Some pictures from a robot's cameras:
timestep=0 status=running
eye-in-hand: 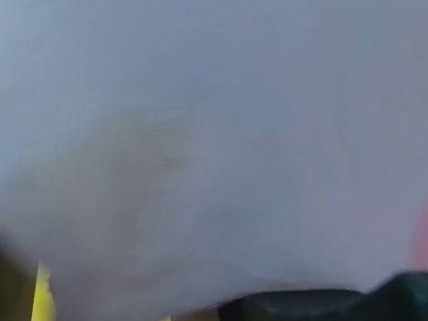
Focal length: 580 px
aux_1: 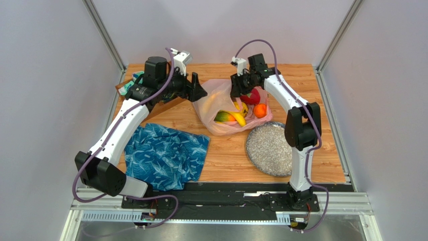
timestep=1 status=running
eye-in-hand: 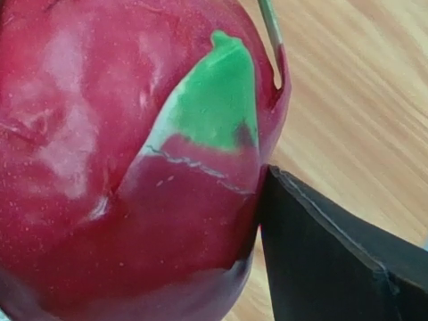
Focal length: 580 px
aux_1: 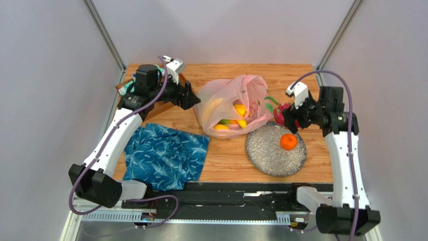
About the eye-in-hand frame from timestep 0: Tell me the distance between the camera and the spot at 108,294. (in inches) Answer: Approx. 4.1 inches.
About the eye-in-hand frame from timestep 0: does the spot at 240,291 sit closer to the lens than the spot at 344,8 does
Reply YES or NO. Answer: YES.
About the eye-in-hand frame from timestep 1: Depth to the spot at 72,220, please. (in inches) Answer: Approx. 4.5 inches.
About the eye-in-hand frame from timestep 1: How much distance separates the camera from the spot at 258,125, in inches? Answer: Approx. 5.1 inches.
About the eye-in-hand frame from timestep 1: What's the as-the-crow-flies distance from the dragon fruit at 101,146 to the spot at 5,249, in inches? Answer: Approx. 1.3 inches.
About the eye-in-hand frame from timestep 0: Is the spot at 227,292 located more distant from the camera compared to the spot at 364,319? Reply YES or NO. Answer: YES.
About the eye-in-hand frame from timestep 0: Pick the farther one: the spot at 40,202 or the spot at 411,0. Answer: The spot at 411,0.
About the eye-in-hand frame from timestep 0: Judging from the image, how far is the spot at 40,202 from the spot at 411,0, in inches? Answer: Approx. 5.3 inches.
